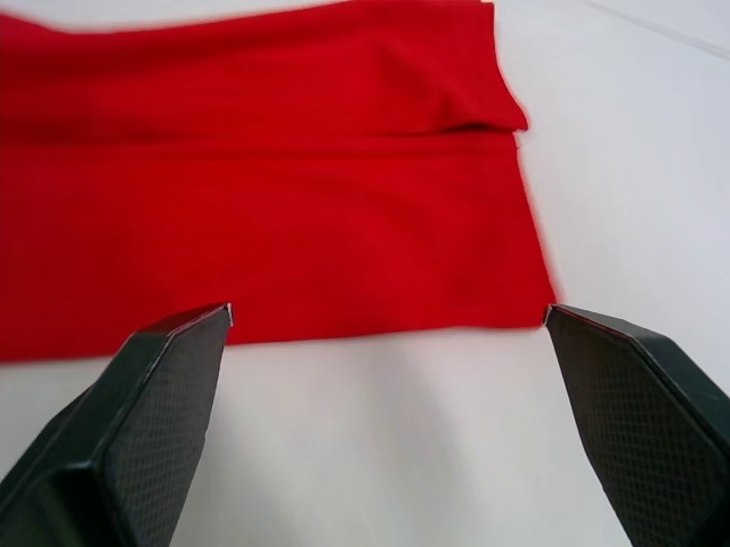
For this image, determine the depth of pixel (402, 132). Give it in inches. 7.5 inches
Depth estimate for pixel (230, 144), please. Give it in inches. 7.0 inches
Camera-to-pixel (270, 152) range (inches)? 7.0 inches
